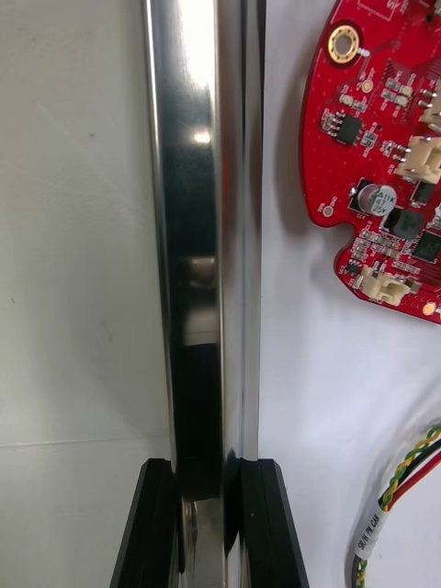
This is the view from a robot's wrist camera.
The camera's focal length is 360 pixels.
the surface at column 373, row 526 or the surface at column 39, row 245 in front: the surface at column 39, row 245
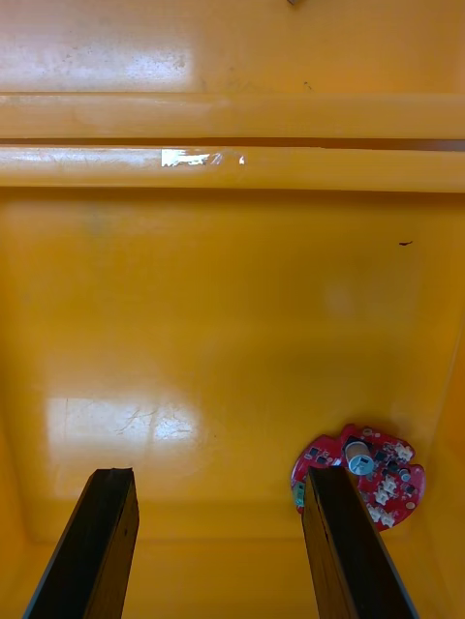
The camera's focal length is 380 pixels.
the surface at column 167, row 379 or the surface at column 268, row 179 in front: the surface at column 268, row 179
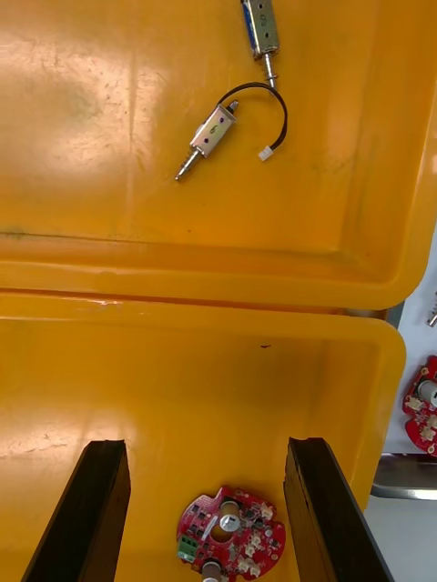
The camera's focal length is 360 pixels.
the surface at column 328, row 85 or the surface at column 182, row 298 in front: the surface at column 182, row 298
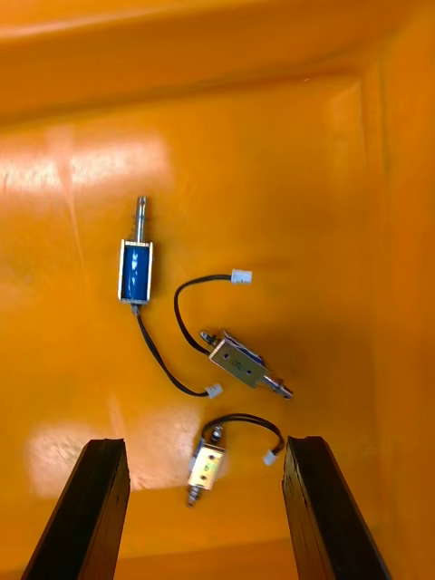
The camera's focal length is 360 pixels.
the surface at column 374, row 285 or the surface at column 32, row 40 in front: the surface at column 32, row 40
